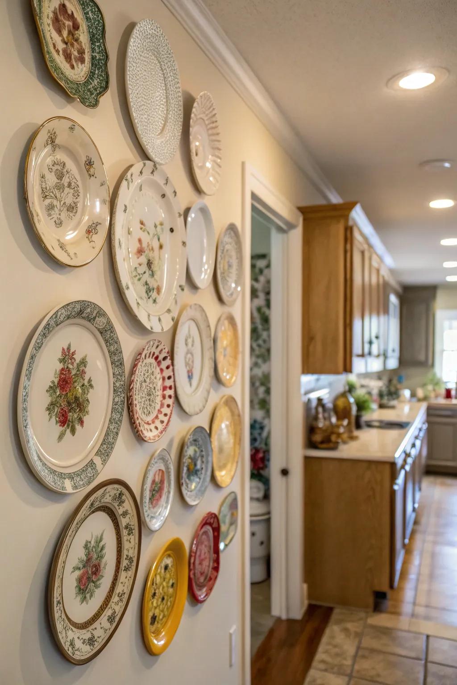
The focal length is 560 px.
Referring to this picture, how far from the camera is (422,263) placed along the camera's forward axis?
6234 millimetres

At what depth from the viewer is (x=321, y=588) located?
312 cm

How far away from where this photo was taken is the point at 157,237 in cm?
143

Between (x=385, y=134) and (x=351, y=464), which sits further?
(x=351, y=464)

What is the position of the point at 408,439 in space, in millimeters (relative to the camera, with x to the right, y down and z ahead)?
(1225, 662, 3828)

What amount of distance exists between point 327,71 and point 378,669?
2.49m

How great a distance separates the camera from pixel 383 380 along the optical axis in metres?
7.35

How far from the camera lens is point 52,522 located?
1036 millimetres

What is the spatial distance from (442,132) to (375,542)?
2.10m

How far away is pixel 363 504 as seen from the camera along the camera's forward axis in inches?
120

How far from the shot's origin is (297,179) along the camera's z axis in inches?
114

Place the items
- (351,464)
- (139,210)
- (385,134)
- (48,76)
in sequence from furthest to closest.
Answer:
(351,464)
(385,134)
(139,210)
(48,76)

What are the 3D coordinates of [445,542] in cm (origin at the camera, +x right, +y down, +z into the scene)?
(166, 154, 430)

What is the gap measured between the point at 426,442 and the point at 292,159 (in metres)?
4.75

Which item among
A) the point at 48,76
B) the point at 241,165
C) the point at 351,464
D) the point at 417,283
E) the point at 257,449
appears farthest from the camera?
the point at 417,283

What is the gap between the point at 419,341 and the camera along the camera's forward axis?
7.55 m

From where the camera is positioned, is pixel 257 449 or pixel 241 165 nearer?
pixel 241 165

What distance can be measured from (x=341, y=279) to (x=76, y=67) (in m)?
2.11

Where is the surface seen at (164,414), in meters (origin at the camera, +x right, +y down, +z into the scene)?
(-0.17, 0.19, 1.45)

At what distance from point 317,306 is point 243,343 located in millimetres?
1015

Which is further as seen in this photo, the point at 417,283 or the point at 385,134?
the point at 417,283

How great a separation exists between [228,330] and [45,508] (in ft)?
3.44

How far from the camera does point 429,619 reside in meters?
3.01
